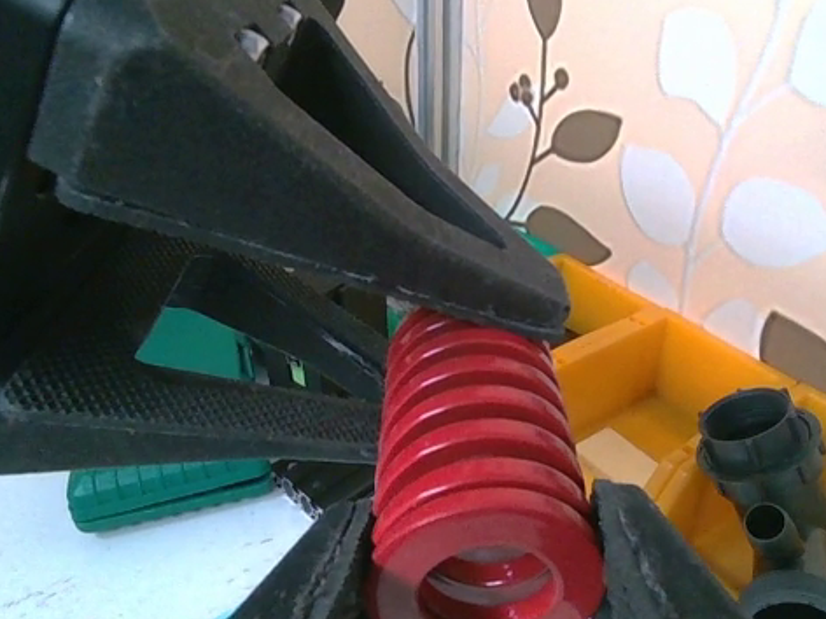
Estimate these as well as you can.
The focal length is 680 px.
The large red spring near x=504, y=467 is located 15 millimetres from the end effector's fingertips.
